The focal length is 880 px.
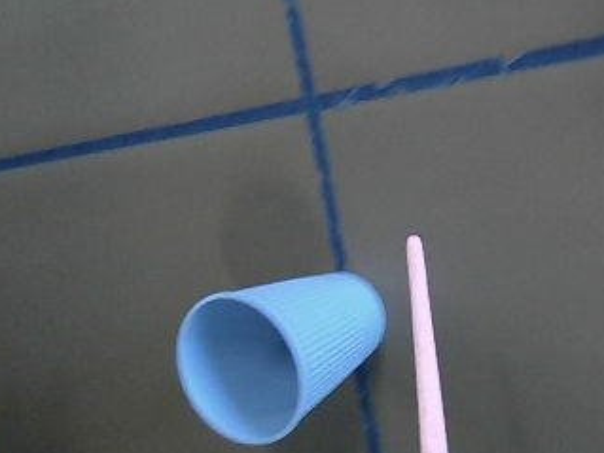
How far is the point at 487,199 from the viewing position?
47.7 cm

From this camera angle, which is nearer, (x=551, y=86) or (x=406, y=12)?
(x=551, y=86)

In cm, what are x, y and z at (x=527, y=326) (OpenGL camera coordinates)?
(12.5, -5.6, -47.6)

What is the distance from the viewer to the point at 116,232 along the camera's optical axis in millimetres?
644

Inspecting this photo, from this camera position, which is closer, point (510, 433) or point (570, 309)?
point (570, 309)

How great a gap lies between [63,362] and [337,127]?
321 millimetres

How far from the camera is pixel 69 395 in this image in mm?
707

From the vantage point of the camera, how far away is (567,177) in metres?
0.449

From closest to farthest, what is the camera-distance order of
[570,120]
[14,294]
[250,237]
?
[570,120] < [250,237] < [14,294]

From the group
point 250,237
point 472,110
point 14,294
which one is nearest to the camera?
point 472,110

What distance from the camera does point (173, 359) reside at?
63.5cm

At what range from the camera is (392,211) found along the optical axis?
0.512m

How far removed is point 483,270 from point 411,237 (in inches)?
1.83

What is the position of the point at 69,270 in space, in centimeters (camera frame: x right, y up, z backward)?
(-17.5, -3.3, -67.9)

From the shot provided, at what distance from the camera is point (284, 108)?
543 millimetres

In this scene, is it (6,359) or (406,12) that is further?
(6,359)

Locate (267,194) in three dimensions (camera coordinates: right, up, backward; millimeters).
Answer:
(-21, 20, -562)

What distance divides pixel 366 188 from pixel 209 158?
4.70 inches

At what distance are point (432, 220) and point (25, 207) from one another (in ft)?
1.137

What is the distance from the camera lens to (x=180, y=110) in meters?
0.590

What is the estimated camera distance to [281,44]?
53.6 cm

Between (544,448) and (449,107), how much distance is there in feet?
0.654

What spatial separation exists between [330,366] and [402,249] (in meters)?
0.090
